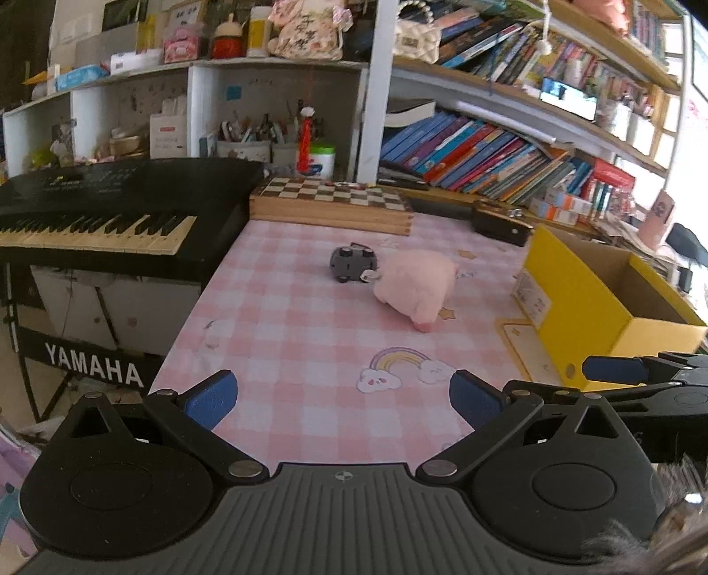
Where in 3D space is the small grey toy car, relative to the camera? Use the camera axes x right, y down, z forward and give the answer in centimetres. (1.3, -3.9, 41.6)
In centimetres, what is the displacement from the camera's optical center to the pink plush toy? Use the axes x right, y down, z forward. (7.5, -1.2, 33.8)
